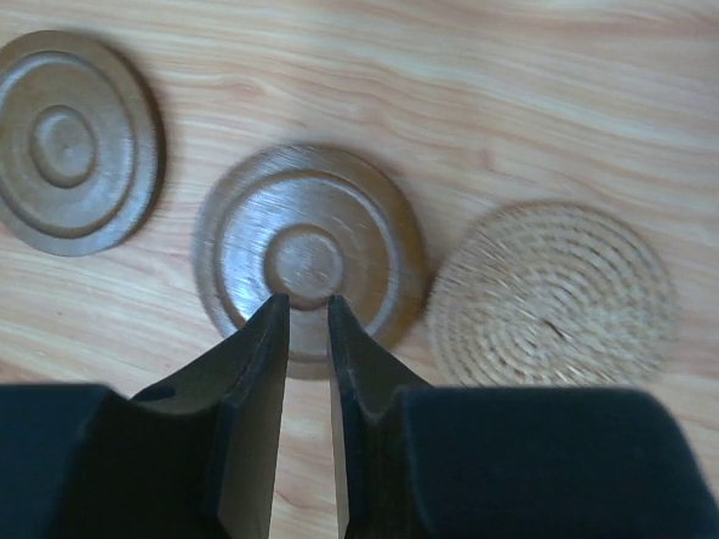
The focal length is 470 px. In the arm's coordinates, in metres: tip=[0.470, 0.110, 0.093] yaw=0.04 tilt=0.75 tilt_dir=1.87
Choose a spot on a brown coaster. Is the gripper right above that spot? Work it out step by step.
Brown coaster: at (304, 223)
Going straight down, the gripper lands at: (345, 268)
Gap right in the picture ≈ -0.019 m
Gap up in the picture ≈ 0.020 m
Picture right, in the arm's axes = (cos(yaw), sin(yaw)) = (cos(0.04), sin(0.04)) = (0.999, 0.040)
Picture up, in the arm's axes = (-sin(yaw), cos(yaw)) = (-0.040, 0.999)
Move = gap right × picture right + gap up × picture up = -0.019 × (0.999, 0.040) + 0.020 × (-0.040, 0.999) = (-0.020, 0.019) m
New position = tip + move = (0.470, 0.110) + (-0.020, 0.019) = (0.450, 0.129) m
Length of the move = √((-0.020)² + 0.019²) = 0.028 m
Lined up (within 0.02 m)? 0.028 ≥ 0.02, so no
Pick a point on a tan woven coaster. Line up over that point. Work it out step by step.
Tan woven coaster: at (553, 296)
Going straight down, the gripper lands at: (345, 268)
Gap right in the picture ≈ 0.089 m
Gap up in the picture ≈ -0.010 m
Picture right, in the arm's axes = (cos(yaw), sin(yaw)) = (cos(0.04), sin(0.04)) = (0.999, 0.040)
Picture up, in the arm's axes = (-sin(yaw), cos(yaw)) = (-0.040, 0.999)
Move = gap right × picture right + gap up × picture up = 0.089 × (0.999, 0.040) + (-0.010) × (-0.040, 0.999) = (0.089, -0.006) m
New position = tip + move = (0.470, 0.110) + (0.089, -0.006) = (0.559, 0.104) m
Length of the move = √(0.089² + (-0.006)²) = 0.089 m
Lined up before moving (within 0.02 m)? 0.089 ≥ 0.02, so no
